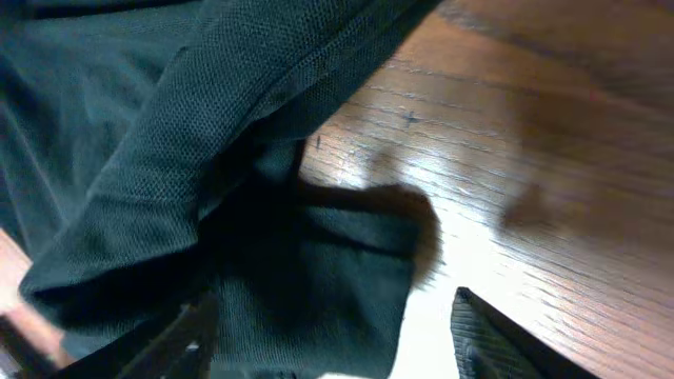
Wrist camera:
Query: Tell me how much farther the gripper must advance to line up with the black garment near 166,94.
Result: Approx. 1.6 cm
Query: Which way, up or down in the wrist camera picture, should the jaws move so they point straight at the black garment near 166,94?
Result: Up
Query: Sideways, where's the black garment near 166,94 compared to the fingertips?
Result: 4.2 cm left
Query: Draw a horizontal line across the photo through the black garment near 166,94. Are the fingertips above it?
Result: No
